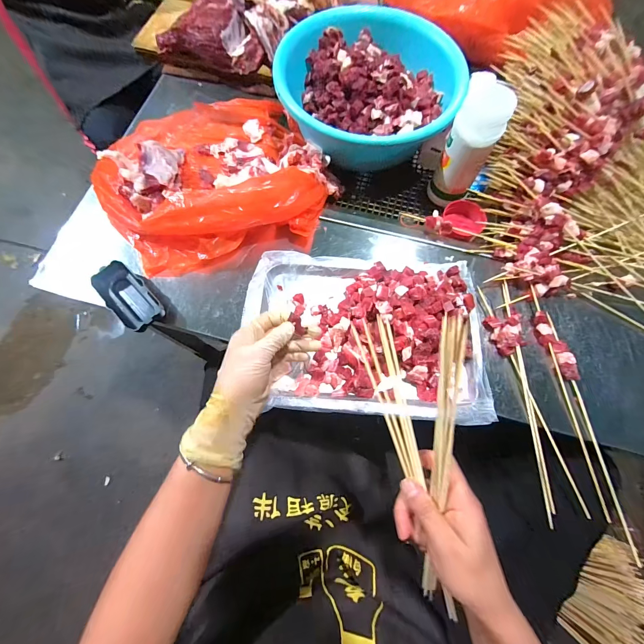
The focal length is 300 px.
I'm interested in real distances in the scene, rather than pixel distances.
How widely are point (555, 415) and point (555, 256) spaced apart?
22.4cm

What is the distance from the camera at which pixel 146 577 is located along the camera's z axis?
245mm

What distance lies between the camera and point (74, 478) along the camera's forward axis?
0.836 meters

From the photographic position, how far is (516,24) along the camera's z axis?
49.8 cm

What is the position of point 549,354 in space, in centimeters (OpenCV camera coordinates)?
(30.6, 4.3, 40.1)

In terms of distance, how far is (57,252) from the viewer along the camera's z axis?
0.462 m

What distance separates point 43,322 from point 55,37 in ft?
2.630

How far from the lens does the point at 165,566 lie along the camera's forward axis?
248 millimetres

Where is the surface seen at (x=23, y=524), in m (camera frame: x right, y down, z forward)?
(-0.825, 0.558, 0.824)

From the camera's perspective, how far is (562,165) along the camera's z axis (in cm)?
38.1

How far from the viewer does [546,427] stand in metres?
0.371

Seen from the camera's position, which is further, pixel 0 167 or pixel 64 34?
pixel 0 167

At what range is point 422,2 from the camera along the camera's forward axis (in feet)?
1.635

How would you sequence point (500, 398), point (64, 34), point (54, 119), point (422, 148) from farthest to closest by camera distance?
point (54, 119) > point (64, 34) > point (422, 148) > point (500, 398)

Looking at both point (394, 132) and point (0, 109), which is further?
point (0, 109)

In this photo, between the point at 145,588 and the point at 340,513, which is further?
the point at 340,513

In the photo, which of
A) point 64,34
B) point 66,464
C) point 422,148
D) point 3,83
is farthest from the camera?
point 3,83

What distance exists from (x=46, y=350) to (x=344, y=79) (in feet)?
3.682

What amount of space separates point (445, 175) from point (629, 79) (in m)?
0.206

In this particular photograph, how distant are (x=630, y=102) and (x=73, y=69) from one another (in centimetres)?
95.5

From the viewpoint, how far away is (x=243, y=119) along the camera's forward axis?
1.704 feet

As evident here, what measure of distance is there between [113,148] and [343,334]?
470 mm

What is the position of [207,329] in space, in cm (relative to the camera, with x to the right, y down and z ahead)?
(-15.9, 1.1, 41.4)
